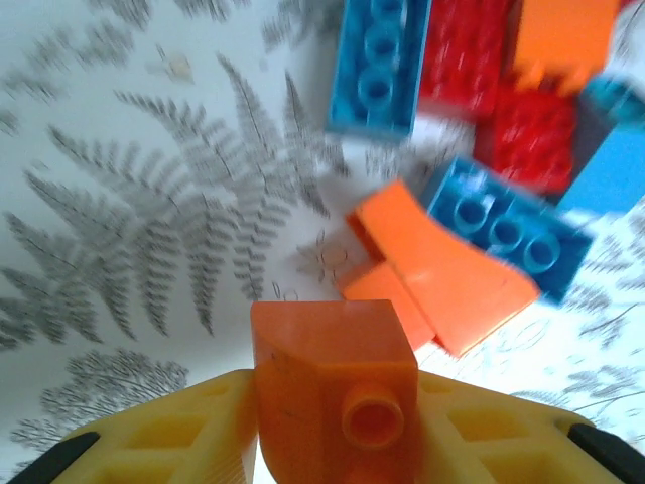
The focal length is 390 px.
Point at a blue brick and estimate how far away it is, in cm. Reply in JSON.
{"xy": [378, 61], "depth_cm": 14.5}
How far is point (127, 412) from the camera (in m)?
0.070
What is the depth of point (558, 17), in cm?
14.0
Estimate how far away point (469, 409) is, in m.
0.070
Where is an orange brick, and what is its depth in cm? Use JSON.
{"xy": [328, 353], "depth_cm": 7.3}
